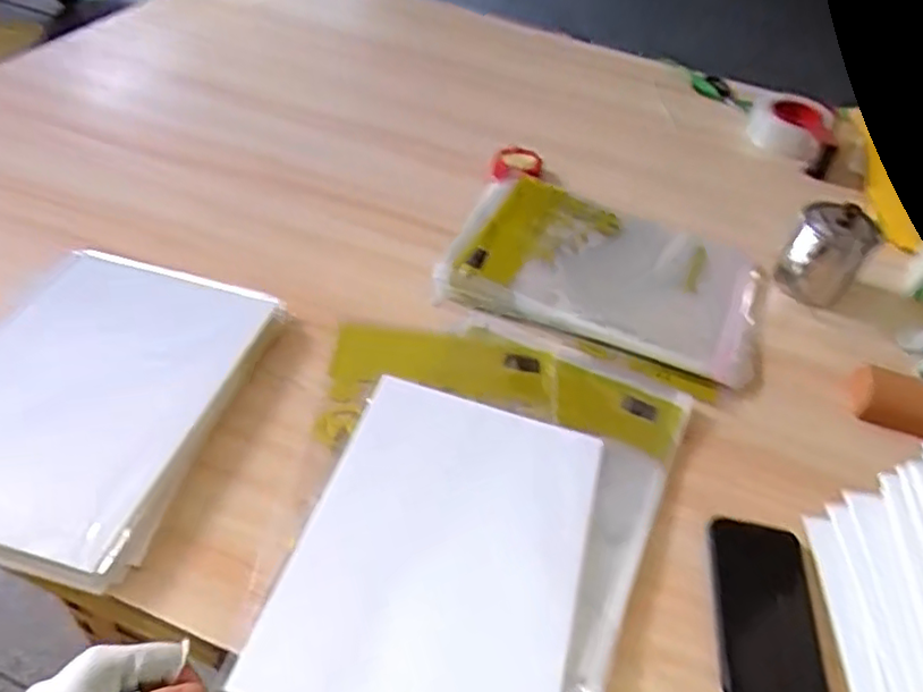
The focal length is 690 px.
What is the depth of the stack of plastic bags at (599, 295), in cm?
77.0
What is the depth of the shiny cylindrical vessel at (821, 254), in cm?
79.6
